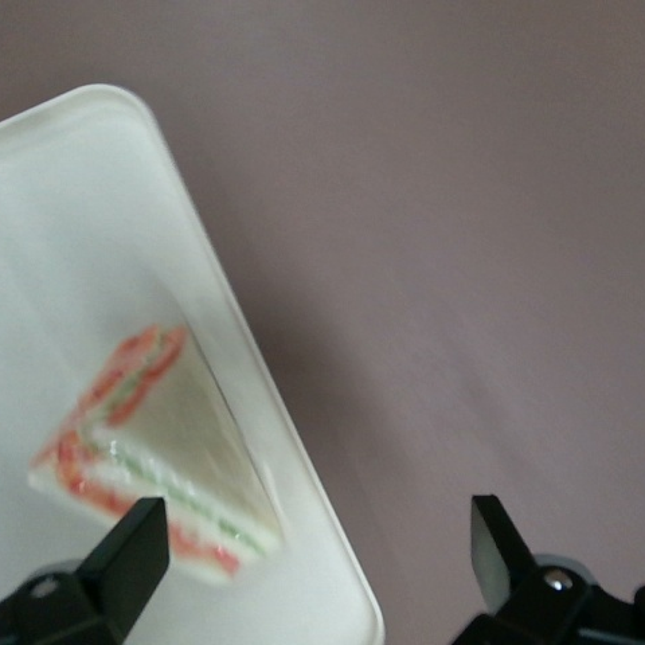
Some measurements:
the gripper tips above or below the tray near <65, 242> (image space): below
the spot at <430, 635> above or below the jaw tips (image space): below
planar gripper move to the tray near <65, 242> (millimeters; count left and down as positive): 164, -81
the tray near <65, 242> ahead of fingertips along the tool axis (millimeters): 161
